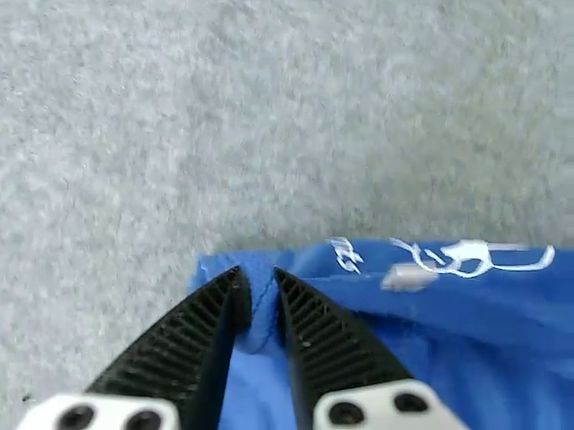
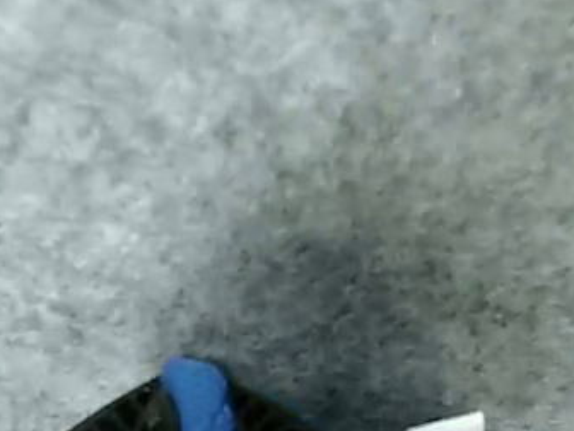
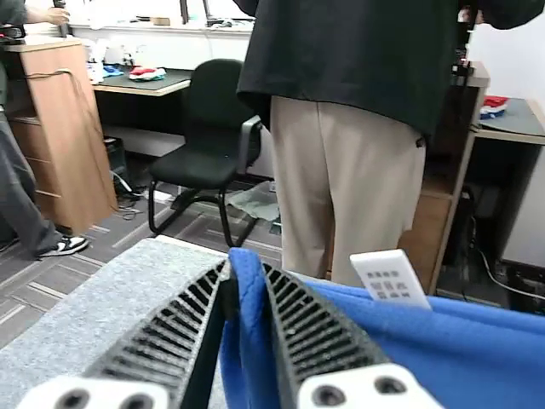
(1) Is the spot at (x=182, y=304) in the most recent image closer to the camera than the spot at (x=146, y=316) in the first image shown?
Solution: yes
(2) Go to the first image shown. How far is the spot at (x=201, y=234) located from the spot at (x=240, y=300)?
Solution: about 6.4 inches
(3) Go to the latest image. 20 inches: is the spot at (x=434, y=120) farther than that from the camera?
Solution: yes
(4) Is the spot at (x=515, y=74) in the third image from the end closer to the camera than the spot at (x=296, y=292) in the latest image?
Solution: no
